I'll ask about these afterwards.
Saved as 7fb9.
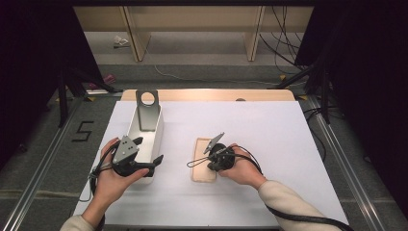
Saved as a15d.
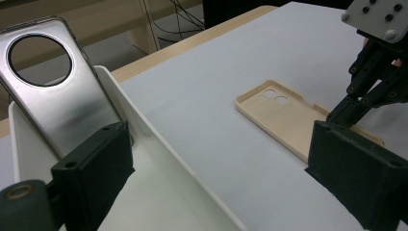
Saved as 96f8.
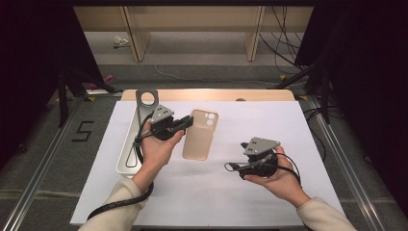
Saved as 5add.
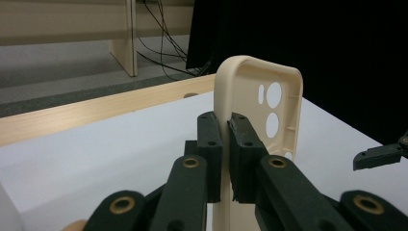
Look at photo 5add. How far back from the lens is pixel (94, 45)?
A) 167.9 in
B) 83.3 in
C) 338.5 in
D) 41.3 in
B
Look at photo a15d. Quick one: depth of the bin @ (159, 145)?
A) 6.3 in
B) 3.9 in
A
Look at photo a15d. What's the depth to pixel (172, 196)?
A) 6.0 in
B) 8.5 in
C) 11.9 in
B
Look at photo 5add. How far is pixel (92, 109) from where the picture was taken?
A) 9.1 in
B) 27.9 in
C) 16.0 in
C
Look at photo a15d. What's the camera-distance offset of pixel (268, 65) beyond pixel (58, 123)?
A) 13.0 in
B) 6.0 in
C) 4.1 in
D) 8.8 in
B
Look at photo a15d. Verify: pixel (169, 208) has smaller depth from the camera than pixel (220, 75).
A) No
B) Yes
B
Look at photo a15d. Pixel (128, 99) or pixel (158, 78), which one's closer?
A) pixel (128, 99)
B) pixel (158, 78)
A
